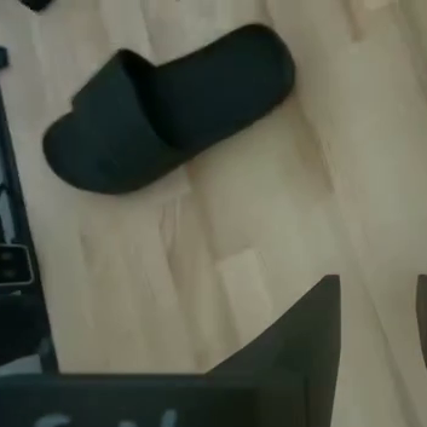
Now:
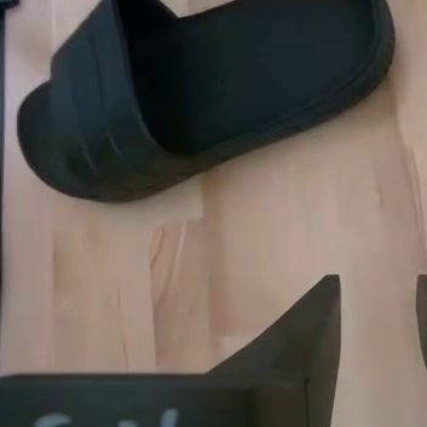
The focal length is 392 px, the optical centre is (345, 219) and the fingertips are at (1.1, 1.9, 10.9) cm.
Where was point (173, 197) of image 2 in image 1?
[166, 182]
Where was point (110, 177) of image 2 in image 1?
[129, 171]
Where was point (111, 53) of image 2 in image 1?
[124, 90]
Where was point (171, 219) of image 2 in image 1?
[168, 197]
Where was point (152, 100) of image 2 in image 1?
[151, 117]
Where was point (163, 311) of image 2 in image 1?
[174, 259]
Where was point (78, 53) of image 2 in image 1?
[96, 91]
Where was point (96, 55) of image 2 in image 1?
[111, 90]
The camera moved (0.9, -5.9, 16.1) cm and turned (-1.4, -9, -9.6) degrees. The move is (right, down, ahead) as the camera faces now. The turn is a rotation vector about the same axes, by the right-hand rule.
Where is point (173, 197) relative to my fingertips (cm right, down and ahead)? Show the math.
Match in image 1: (166, 182)
Lens distortion: small
Without the rotation = (166, 182) rotated by (1.4, 9, 9.6) degrees = (244, 152)
Disparity in x = 244 − 173 = 71 px
Pixels from centre = 244 − 345 = -101 px
Depth = (focal length × move right − pixels from centre × move ahead) ÷ disparity = (392 × 0.9 − (-101) × 16.1) ÷ 71 = (352.8 − (-1626.1)) ÷ 71 = 1978.9 ÷ 71 = 27.9 cm
Right of the camera = (x − centre x) × depth ÷ focal length = (173 − 345) × 27.9 ÷ 392 = -12.2 cm
Down from the camera = (y − centre y) × depth ÷ focal length = (197 − 219) × 27.9 ÷ 392 = -1.6 cm
Offset = (right, down, depth) − fingertips = (-12.2, -1.6, 27.9) − (1.1, 1.9, 10.9) = (-13.3, -3.5, 17.0) cm
Between the fingers? no
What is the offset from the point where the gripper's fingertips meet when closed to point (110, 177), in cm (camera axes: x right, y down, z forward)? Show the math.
Match in image 1: (129, 171)
Lens distortion: small
Without the rotation = (129, 171) rotated by (1.4, 9, 9.6) degrees = (213, 137)
Disparity in x = 213 − 110 = 103 px
Pixels from centre = 213 − 345 = -132 px
Depth = (focal length × move right − pixels from centre × move ahead) ÷ disparity = (392 × 0.9 − (-132) × 16.1) ÷ 103 = (352.8 − (-2125.2)) ÷ 103 = 2478 ÷ 103 = 24.1 cm
Right of the camera ≈ -14.6 cm
Down from the camera ≈ -2.6 cm
Offset = (right, down, depth) − fingertips = (-14.6, -2.6, 24.1) − (1.1, 1.9, 10.9) = (-15.7, -4.5, 13.2) cm
Between the fingers? no
